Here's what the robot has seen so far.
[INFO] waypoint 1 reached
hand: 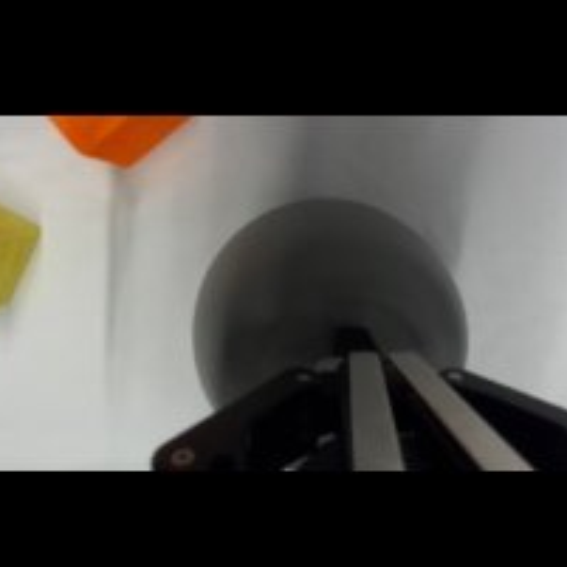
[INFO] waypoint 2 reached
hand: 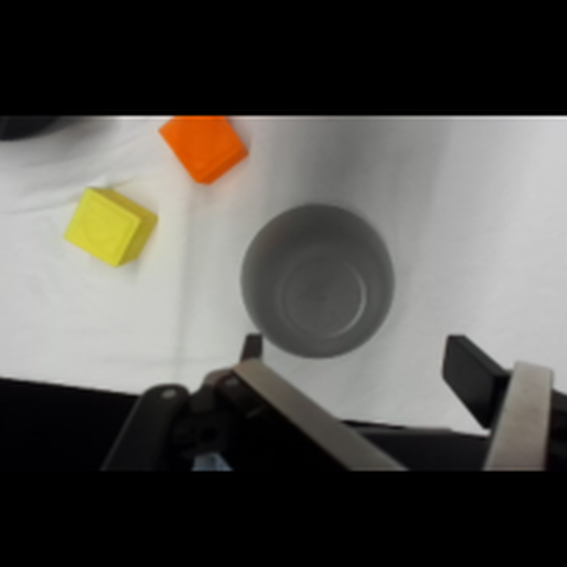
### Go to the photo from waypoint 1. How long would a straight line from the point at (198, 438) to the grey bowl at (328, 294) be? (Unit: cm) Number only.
8.7

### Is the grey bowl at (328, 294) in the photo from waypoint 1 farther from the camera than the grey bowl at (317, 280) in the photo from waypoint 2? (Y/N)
N

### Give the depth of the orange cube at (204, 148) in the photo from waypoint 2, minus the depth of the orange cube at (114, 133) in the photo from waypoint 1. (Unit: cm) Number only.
15.5

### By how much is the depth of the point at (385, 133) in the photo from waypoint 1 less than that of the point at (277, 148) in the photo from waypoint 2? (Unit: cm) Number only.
15.7

